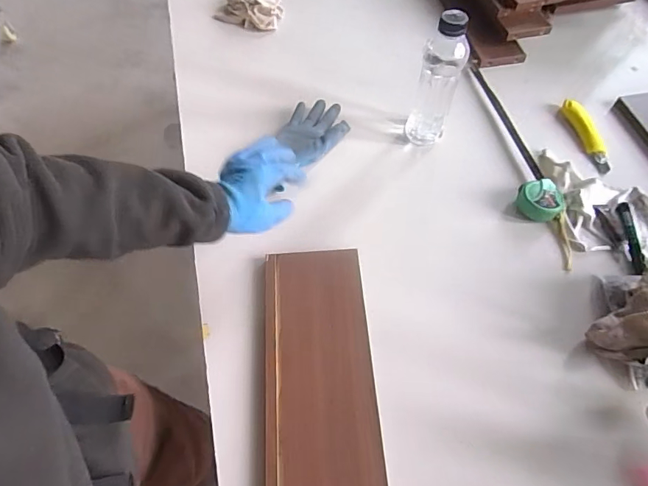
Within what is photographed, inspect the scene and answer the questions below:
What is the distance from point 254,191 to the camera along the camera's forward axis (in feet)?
1.674

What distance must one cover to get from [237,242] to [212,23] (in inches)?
25.13

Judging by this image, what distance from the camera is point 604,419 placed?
53.2cm

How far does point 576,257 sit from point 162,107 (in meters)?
1.955

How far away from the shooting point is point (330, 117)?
796 mm

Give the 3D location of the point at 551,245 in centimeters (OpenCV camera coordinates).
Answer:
(36.0, 0.4, 66.6)

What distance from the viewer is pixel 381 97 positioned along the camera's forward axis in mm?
843

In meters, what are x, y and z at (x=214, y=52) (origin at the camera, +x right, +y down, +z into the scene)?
(-0.250, -0.436, 0.961)

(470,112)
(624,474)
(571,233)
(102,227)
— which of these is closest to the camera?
(102,227)

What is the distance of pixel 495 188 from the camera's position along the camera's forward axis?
28.52 inches

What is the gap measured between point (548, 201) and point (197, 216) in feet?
1.760

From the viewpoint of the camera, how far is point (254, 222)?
0.520 metres

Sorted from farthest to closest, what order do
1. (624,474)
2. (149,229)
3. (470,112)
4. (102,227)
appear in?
(470,112)
(624,474)
(149,229)
(102,227)

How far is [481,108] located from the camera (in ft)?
2.688

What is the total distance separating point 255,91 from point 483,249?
550mm

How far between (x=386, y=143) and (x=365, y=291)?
0.306 m

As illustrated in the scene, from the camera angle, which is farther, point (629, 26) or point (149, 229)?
point (629, 26)

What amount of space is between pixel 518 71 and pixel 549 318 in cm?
57.2

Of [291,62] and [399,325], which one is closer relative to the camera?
[399,325]

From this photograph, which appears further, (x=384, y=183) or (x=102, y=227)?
(x=384, y=183)

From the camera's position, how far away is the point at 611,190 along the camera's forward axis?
71.3 centimetres

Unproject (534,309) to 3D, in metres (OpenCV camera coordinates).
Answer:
(0.304, 0.096, 0.607)

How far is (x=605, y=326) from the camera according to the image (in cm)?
54.9
